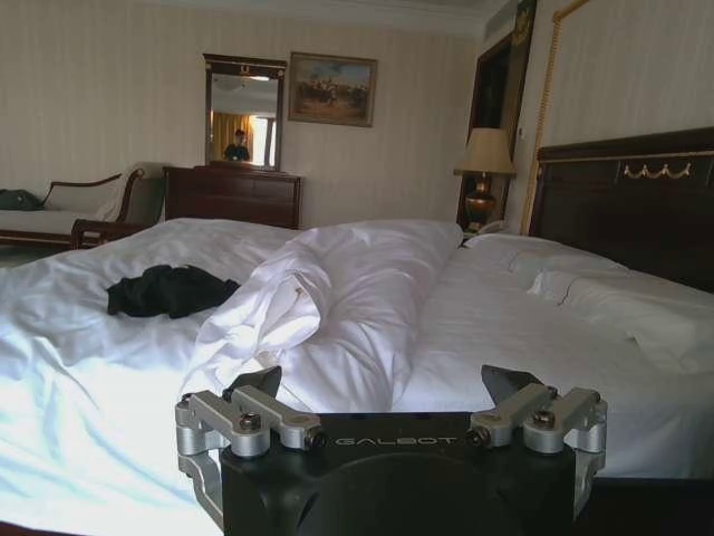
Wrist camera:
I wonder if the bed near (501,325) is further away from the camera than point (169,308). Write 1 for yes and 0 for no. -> 1
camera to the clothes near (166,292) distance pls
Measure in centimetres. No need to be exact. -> 95 centimetres
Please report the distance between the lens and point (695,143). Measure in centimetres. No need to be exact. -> 150 centimetres
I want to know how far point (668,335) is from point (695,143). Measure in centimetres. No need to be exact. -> 88 centimetres
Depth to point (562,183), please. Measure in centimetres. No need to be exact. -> 237 centimetres
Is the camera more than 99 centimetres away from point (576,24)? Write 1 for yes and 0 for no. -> 1
